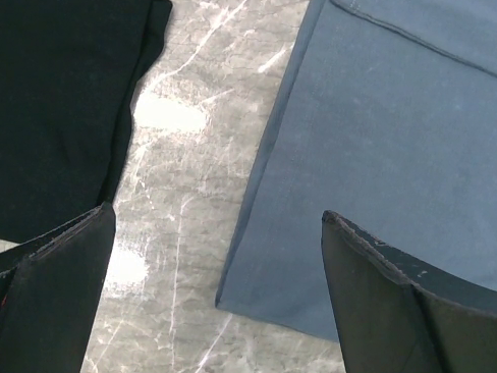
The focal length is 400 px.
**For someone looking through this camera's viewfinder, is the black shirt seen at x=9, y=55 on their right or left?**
left

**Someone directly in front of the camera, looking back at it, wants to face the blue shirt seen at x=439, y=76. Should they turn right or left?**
left

